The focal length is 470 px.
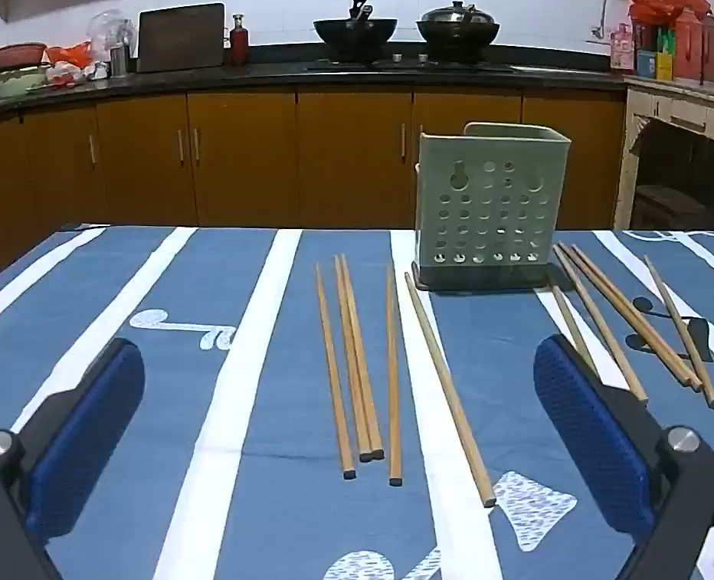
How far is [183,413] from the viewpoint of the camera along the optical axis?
0.936 ft

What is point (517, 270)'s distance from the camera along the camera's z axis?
431mm

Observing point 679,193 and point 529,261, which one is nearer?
point 529,261

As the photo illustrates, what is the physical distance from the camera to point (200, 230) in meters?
0.552

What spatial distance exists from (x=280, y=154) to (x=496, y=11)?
1.196m

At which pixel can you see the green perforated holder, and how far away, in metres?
(489, 208), 0.396 metres

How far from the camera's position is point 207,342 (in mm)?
356

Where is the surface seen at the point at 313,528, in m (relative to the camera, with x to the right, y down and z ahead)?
(-0.020, 0.122, 0.216)

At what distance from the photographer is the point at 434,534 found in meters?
0.212

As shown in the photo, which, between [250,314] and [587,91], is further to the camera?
[587,91]

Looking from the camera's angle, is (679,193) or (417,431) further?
(679,193)

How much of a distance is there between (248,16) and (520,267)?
1901mm

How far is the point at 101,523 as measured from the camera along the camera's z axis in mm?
200

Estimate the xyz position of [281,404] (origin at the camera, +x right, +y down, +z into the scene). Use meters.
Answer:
(-0.048, 0.076, 0.299)

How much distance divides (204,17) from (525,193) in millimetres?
1939

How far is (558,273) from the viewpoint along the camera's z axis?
45.8 cm

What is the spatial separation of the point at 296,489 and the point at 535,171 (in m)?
0.315

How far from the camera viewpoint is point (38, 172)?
1559 millimetres
